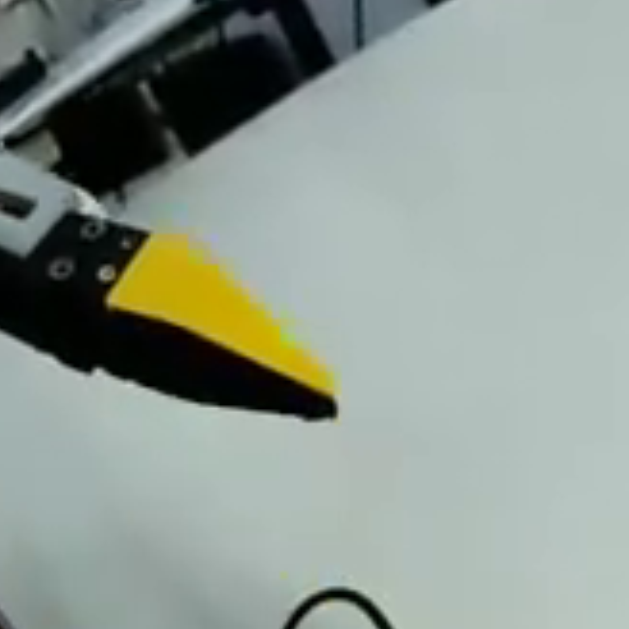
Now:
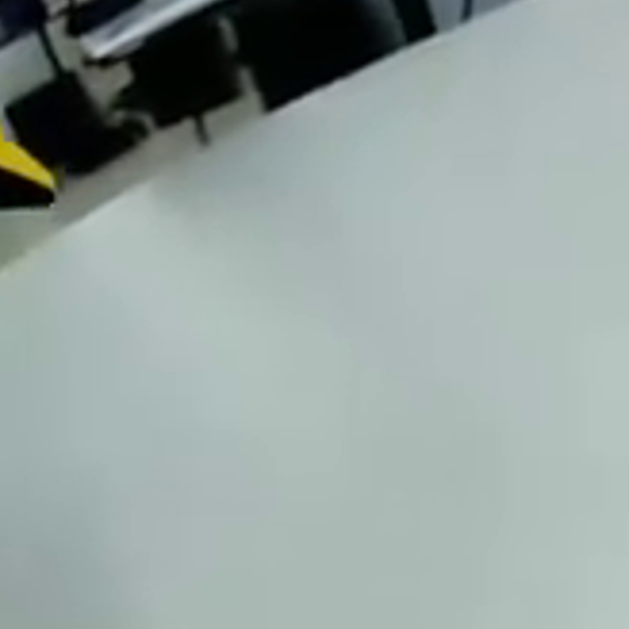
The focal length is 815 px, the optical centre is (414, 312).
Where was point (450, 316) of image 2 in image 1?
[363, 341]
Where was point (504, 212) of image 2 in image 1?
[409, 231]
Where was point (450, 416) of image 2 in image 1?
[370, 439]
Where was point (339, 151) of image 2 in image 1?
[248, 196]
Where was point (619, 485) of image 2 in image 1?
[541, 482]
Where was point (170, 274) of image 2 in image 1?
hidden
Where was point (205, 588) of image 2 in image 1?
out of view
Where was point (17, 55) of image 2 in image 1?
out of view
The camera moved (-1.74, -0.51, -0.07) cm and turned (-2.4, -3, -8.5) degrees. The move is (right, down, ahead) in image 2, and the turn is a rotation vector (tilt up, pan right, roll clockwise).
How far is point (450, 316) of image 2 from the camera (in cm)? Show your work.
Same point in image 1: (363, 341)
Lens distortion: small
Without the rotation = (363, 341) rotated by (2.4, 3, 8.5) degrees = (404, 302)
Shift in x = 404 - 450 = -46 px
Pixels from centre = 404 - 414 = -10 px
Depth = (focal length * move right - pixels from centre * move ahead) / shift = (815 * (-1.74) - (-10) * (-0.07)) / (-46) = (-1418.1 - 0.7) / (-46) = -1418.8 / (-46) = 30.8 cm
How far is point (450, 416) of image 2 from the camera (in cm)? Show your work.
Same point in image 1: (370, 439)
Lens distortion: small
Without the rotation = (370, 439) rotated by (2.4, 3, 8.5) degrees = (397, 399)
Shift in x = 397 - 450 = -53 px
Pixels from centre = 397 - 414 = -17 px
Depth = (focal length * move right - pixels from centre * move ahead) / shift = (815 * (-1.74) - (-17) * (-0.07)) / (-53) = (-1418.1 - 1.19) / (-53) = -1419.29 / (-53) = 26.8 cm
